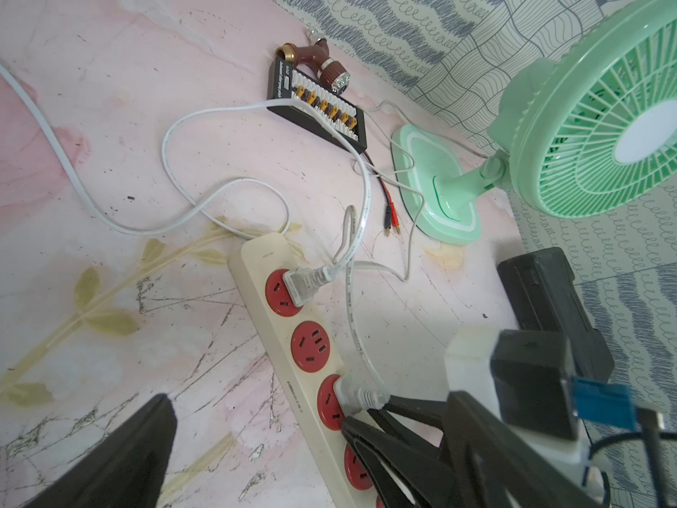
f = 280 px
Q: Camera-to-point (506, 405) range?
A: 13.3cm.
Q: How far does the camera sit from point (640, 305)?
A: 61.4cm.
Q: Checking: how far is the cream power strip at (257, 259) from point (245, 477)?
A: 14.6cm.
